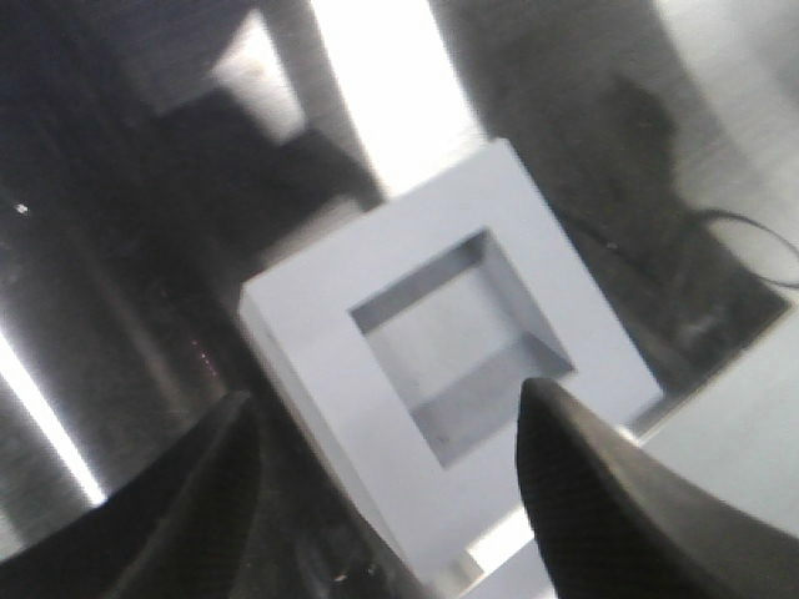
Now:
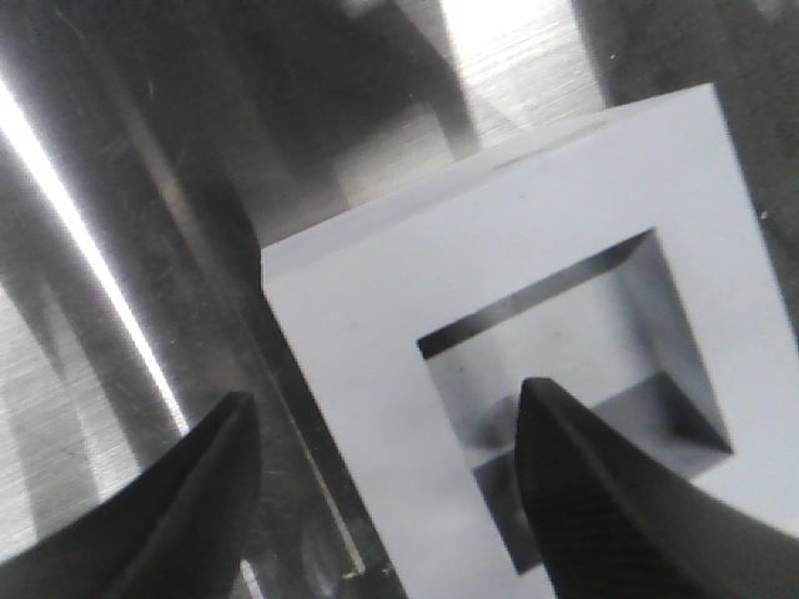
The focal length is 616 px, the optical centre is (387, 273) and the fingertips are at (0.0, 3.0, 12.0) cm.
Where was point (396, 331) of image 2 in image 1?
[331, 302]
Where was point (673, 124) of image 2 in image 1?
[486, 162]
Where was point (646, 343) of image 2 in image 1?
[509, 313]
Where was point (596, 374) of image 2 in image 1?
[480, 336]
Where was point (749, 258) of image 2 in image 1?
[554, 240]
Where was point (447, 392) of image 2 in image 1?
[381, 356]
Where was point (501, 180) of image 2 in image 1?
[384, 205]
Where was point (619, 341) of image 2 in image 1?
[490, 312]
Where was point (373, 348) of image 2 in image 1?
[319, 316]
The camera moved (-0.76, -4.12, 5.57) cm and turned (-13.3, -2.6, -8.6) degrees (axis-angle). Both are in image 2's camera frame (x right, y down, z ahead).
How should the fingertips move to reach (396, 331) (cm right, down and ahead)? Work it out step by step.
Same point in image 1: (331, 302)
Lens distortion: small
Without the rotation = (331, 302) rotated by (13.3, 2.6, 8.6) degrees = (365, 152)
Disparity in y = 152 − 331 = -179 px
Pixels from centre = 152 − 273 = -121 px
Depth = (focal length × move down − pixels from centre × move ahead) / disparity = (616 × (-4.12) − (-121) × 5.57) / (-179) = (-2537.92 − (-673.97)) / (-179) = -1863.95 / (-179) = 10.4 cm
Right of the camera = (x − centre x) × depth / focal length = (396 − 387) × 10.4 / 616 = 0.2 cm
Down from the camera = (y − centre y) × depth / focal length = (331 − 273) × 10.4 / 616 = 1.0 cm
From the fingertips = (right, down, depth) − fingertips = (0.2, 1.0, 10.4) − (0.0, 3.0, 12.0) = (0.2, -2.0, -1.6) cm
Between the fingers? no
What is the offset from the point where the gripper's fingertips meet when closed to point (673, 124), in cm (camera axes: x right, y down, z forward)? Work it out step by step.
Same point in image 1: (486, 162)
Lens distortion: small
Without the rotation = (486, 162) rotated by (13.3, 2.6, 8.6) degrees = (551, 24)
Disparity in x = 551 − 673 = -122 px
Pixels from centre = 551 − 387 = 164 px
Depth = (focal length × move right − pixels from centre × move ahead) / disparity = (616 × (-0.76) − 164 × 5.57) / (-122) = (-468.16 − 913.48) / (-122) = -1381.64 / (-122) = 11.3 cm
Right of the camera = (x − centre x) × depth / focal length = (673 − 387) × 11.3 / 616 = 5.2 cm
Down from the camera = (y − centre y) × depth / focal length = (124 − 273) × 11.3 / 616 = -2.7 cm
From the fingertips = (right, down, depth) − fingertips = (5.2, -2.7, 11.3) − (0.0, 3.0, 12.0) = (5.2, -5.7, -0.7) cm
Between the fingers? no
